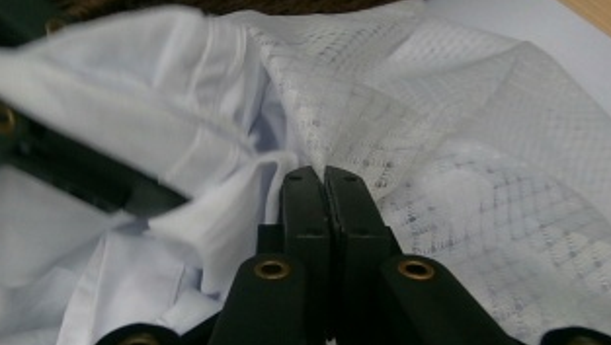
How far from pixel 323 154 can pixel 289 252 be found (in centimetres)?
5.2

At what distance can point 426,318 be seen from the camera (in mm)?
61

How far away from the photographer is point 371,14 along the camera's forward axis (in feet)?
0.992

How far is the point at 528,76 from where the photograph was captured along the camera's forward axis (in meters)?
0.286

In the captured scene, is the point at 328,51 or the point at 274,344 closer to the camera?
the point at 274,344

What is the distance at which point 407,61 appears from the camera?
290 millimetres

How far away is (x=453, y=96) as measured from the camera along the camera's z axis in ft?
0.866

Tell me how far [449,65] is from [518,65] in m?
0.044

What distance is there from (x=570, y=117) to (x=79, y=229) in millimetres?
288

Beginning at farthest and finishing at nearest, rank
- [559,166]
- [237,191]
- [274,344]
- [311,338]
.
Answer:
[559,166] > [237,191] > [311,338] > [274,344]

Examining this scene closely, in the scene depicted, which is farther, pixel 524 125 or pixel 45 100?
pixel 524 125

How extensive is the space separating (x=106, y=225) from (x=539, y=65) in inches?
11.19

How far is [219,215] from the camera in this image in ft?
0.385

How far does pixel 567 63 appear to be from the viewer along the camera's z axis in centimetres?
31.6

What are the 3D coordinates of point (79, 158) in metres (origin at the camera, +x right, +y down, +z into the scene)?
(-0.057, -0.003, 0.103)

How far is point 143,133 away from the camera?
0.108 meters

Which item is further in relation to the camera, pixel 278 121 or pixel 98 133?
pixel 278 121

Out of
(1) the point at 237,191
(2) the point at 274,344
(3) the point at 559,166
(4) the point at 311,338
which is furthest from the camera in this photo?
(3) the point at 559,166

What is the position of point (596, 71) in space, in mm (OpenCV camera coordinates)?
(206, -72, 315)

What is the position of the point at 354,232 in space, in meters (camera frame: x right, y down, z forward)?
(0.009, 0.012, 0.082)

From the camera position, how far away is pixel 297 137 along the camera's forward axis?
13.1 cm

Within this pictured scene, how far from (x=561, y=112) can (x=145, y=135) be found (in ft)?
0.878

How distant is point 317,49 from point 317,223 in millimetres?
204
